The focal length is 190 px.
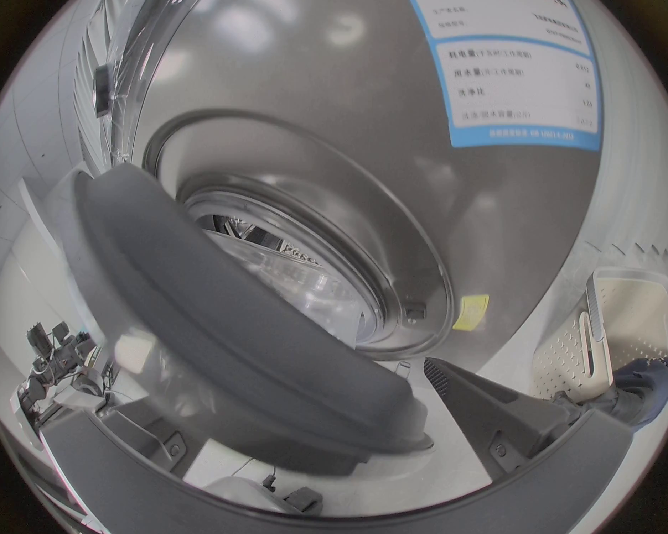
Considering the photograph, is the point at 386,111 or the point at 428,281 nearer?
the point at 386,111

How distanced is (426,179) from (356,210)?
41 mm

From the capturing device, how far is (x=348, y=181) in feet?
0.272

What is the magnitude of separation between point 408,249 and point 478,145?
0.063 meters

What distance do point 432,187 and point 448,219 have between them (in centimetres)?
1.8

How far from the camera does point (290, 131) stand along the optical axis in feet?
0.231

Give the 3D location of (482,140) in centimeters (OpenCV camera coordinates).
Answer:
(5.0, -4.3, 4.5)

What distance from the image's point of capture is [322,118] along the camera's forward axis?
60mm

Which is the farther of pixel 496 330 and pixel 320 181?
pixel 496 330

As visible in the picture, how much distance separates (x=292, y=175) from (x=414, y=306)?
0.433ft

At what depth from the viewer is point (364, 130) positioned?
0.059m

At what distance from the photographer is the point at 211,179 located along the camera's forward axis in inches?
4.78

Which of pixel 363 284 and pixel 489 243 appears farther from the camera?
pixel 363 284

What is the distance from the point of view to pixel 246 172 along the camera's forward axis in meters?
0.104

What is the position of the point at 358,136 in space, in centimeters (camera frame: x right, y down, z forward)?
(0.9, -5.0, 6.2)

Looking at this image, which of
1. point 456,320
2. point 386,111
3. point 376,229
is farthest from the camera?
point 456,320

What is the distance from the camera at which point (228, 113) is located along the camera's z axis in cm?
6.8

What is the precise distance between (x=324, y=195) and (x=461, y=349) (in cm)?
20.2

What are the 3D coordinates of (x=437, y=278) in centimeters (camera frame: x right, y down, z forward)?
(6.5, 0.7, 10.8)

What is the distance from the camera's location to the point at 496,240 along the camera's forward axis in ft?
0.228

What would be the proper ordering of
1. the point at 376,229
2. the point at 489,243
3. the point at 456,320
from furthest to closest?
the point at 456,320 → the point at 376,229 → the point at 489,243

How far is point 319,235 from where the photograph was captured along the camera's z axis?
0.128 meters
